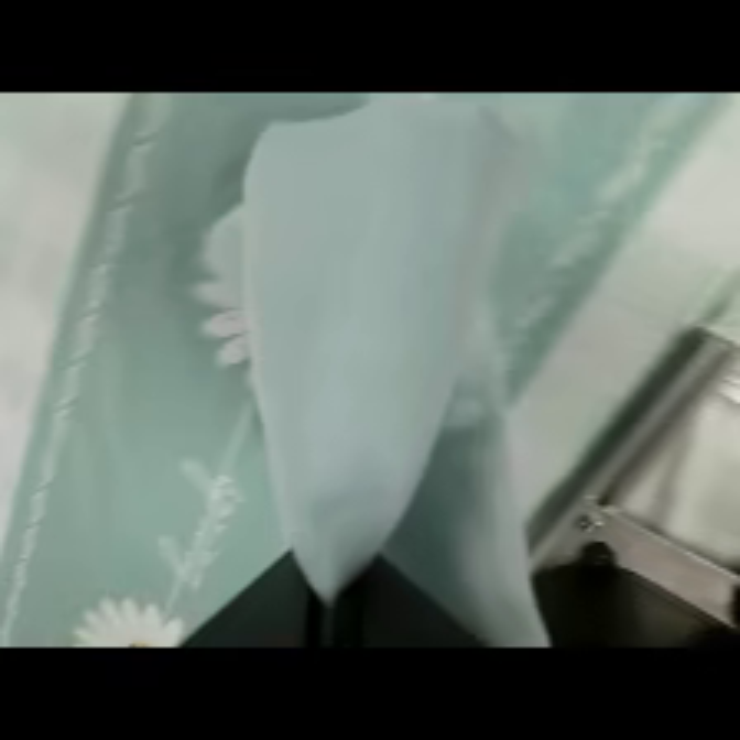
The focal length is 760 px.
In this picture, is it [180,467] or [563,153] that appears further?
[180,467]

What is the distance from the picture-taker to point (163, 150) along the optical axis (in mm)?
417

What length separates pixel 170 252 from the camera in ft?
1.44

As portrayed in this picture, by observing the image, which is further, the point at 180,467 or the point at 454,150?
the point at 180,467

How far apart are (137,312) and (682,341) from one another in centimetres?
30.6

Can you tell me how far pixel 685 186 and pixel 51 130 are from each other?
0.34m

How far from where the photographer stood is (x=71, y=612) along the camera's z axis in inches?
22.63

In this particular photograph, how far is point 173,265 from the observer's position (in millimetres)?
443

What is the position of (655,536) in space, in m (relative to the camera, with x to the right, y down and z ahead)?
(0.191, 0.071, 0.432)

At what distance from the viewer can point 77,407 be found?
19.74 inches

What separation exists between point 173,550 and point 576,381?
29.0cm

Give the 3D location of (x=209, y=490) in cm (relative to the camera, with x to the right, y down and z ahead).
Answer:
(-7.3, 5.1, 49.7)

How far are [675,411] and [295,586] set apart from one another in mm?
314

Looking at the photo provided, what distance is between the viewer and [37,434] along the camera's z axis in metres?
0.52

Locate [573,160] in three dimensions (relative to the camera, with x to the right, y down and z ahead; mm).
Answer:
(122, -122, 367)

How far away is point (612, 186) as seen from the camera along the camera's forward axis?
1.207 feet

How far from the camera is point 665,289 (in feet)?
1.25

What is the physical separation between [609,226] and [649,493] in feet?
0.50

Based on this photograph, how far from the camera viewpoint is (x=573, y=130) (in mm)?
362

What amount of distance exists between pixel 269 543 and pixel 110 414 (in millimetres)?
134
